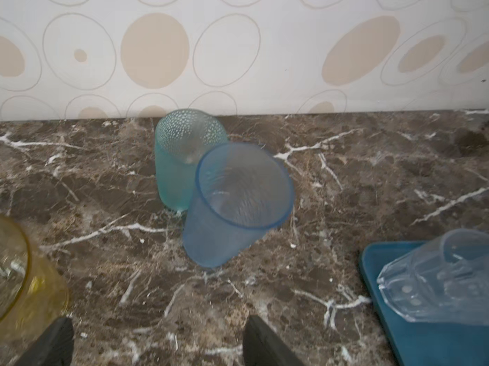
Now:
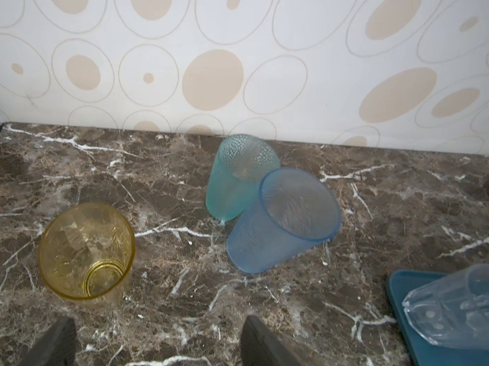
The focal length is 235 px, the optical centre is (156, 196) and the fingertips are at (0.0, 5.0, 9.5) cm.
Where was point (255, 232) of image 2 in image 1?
[199, 223]
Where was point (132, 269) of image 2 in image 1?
[72, 280]
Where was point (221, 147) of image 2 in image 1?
[161, 127]
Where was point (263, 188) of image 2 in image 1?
[203, 170]
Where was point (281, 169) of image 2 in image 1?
[225, 145]
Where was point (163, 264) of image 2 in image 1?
[111, 270]
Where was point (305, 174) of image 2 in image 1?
[255, 149]
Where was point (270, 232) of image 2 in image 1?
[211, 222]
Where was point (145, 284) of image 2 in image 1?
[89, 296]
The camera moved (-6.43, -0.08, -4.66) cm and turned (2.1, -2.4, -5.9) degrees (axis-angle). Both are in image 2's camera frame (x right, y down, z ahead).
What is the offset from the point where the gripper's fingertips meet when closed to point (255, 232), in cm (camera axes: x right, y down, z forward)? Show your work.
In image 1: (199, 223)
Lens distortion: small
Corrected for the turn = (199, 223) rotated by (-2.1, 2.4, 5.9) degrees = (206, 237)
Parallax in x = 206 - 255 = -49 px
Pixels from centre = 206 - 156 = 50 px
Depth = (focal length · move right - pixels from centre · move ahead) / parallax = (235 · (-6.43) - 50 · (-4.66)) / (-49) = (-1511.05 - (-233)) / (-49) = -1278.05 / (-49) = 26.1 cm
Right of the camera ≈ 10.9 cm
Down from the camera ≈ 3.8 cm
From the fingertips = (right, down, depth) - fingertips = (10.9, 3.8, 26.1) - (0.0, 5.0, 9.5) = (10.9, -1.2, 16.6) cm
If I closed now, would that point be between the fingertips? no
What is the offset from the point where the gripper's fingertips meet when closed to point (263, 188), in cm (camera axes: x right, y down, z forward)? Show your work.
In image 1: (203, 170)
Lens distortion: small
Corrected for the turn = (203, 170) rotated by (-2.1, 2.4, 5.9) degrees = (215, 184)
Parallax in x = 215 - 263 = -48 px
Pixels from centre = 215 - 156 = 59 px
Depth = (focal length · move right - pixels from centre · move ahead) / parallax = (235 · (-6.43) - 59 · (-4.66)) / (-48) = (-1511.05 - (-274.94)) / (-48) = -1236.11 / (-48) = 25.8 cm
Right of the camera = (x - centre x) · depth / focal length = (263 - 156) · 25.8 / 235 = 11.7 cm
Down from the camera = (y - centre y) · depth / focal length = (188 - 196) · 25.8 / 235 = -0.9 cm
From the fingertips = (right, down, depth) - fingertips = (11.7, -0.9, 25.8) - (0.0, 5.0, 9.5) = (11.7, -5.9, 16.3) cm
If I closed now, would that point be between the fingertips? no
